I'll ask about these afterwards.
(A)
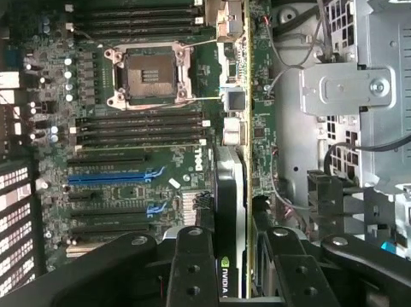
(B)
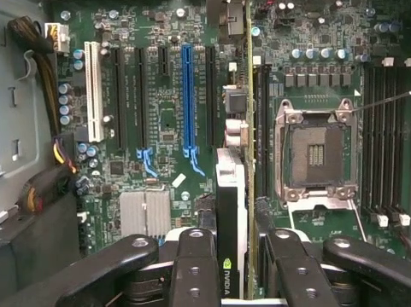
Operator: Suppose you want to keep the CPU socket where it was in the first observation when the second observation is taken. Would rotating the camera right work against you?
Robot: No
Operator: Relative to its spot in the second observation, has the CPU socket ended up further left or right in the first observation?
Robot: Left
